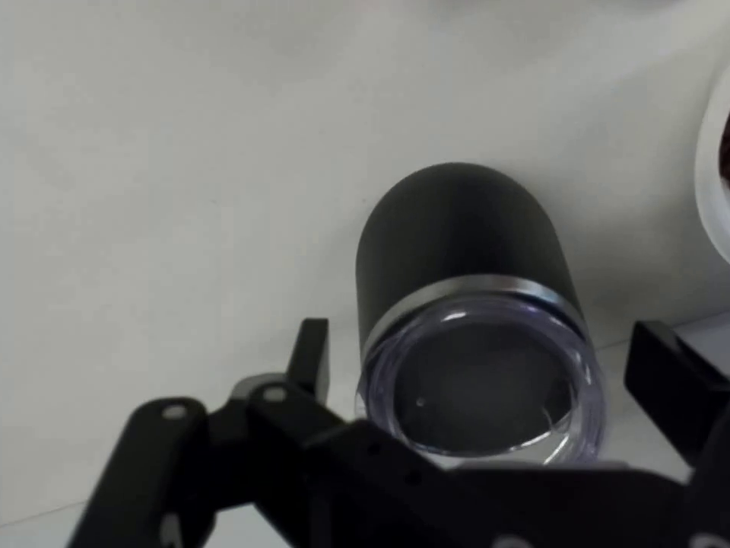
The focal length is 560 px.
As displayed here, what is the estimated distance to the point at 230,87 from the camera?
0.249m

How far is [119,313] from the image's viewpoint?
0.322 meters

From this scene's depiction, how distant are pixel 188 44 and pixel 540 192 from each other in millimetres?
174

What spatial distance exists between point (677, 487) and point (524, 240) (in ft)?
0.434

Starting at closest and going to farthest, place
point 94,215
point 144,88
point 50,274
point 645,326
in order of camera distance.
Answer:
1. point 645,326
2. point 144,88
3. point 94,215
4. point 50,274

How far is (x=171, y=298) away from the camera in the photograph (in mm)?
315

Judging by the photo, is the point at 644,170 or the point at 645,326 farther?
the point at 644,170

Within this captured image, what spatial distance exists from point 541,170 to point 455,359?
12.2 centimetres

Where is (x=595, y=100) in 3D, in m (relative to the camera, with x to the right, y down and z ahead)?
(0.102, -0.077, 0.247)

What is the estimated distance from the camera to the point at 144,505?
84 millimetres

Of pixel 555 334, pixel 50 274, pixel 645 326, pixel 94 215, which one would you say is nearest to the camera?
pixel 645 326

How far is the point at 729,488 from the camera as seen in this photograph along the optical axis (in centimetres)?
8.1

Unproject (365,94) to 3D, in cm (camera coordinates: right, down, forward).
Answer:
(0.0, -8.0, 24.8)

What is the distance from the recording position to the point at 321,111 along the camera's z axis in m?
0.253

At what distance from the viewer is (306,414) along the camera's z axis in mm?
108

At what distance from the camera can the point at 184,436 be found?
0.100 metres

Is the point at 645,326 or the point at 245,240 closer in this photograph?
the point at 645,326

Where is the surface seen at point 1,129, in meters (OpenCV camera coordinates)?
(-0.170, -0.068, 0.263)

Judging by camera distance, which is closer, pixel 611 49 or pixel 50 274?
pixel 611 49

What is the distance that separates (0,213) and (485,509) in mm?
301

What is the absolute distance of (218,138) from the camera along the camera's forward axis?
0.859 ft

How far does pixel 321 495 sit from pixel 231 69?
0.203 meters

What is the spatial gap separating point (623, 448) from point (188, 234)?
11.62 inches
